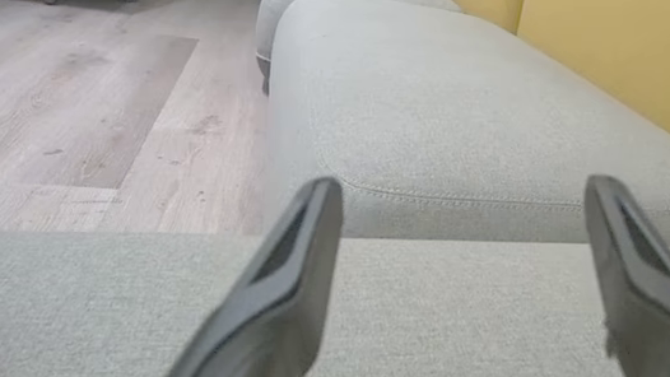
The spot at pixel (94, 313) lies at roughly 31.9 centimeters from the camera.
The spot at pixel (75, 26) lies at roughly 218.1 centimeters from the camera.
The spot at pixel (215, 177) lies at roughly 130.9 centimeters from the camera.
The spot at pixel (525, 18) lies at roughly 155.4 centimeters from the camera.
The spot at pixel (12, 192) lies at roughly 117.0 centimeters from the camera.
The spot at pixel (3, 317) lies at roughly 31.2 centimeters from the camera.
